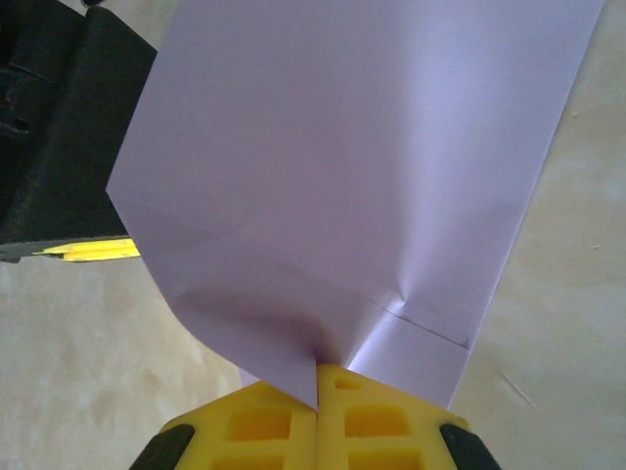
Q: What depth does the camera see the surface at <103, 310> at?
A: 17.1 centimetres
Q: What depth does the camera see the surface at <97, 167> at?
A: 8.5 centimetres
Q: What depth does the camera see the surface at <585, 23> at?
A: 10.1 centimetres
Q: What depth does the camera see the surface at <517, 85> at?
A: 10.6 centimetres
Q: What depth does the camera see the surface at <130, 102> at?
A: 9.1 centimetres
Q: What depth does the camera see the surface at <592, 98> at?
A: 9.6 centimetres
